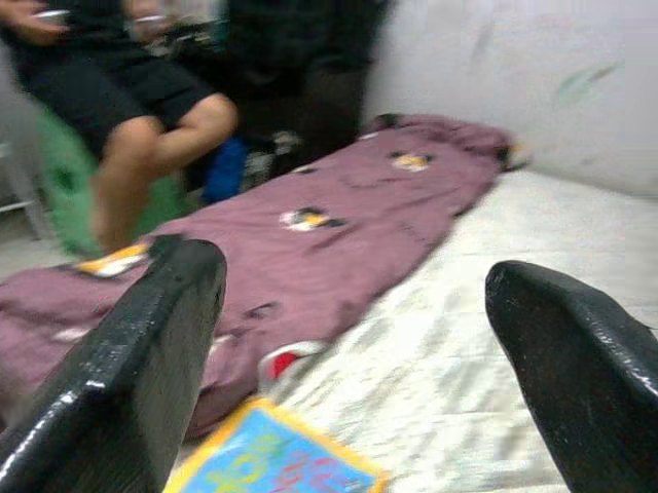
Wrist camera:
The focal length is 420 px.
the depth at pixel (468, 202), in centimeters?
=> 102
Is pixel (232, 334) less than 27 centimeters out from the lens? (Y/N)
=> N
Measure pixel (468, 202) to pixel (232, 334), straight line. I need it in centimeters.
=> 70
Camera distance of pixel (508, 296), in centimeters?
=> 9
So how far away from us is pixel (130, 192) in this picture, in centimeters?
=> 103
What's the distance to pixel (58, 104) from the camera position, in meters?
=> 0.97
